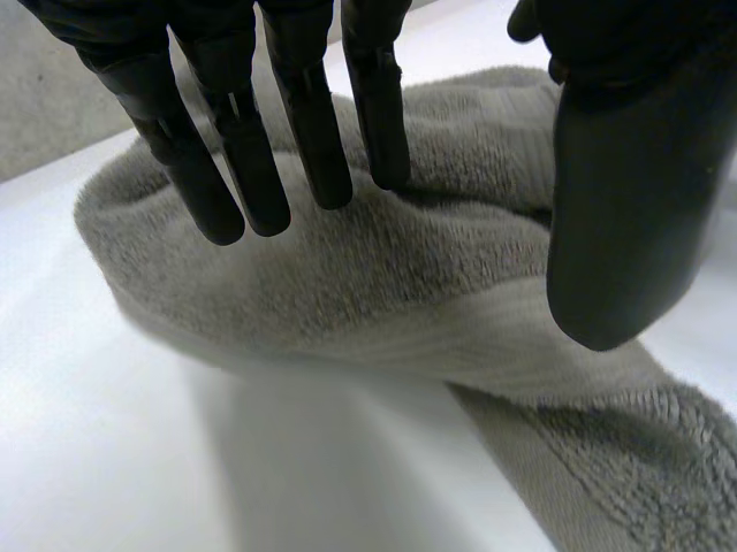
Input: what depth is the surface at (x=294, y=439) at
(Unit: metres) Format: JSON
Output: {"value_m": 0.205}
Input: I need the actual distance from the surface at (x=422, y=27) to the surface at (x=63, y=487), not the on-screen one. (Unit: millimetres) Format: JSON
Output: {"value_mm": 770}
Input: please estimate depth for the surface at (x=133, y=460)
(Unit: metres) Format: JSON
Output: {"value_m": 0.207}
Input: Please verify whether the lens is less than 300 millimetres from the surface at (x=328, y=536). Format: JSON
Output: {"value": true}
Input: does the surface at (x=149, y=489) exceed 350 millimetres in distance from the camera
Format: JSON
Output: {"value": false}
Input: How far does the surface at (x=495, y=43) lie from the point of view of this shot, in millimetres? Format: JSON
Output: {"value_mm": 595}
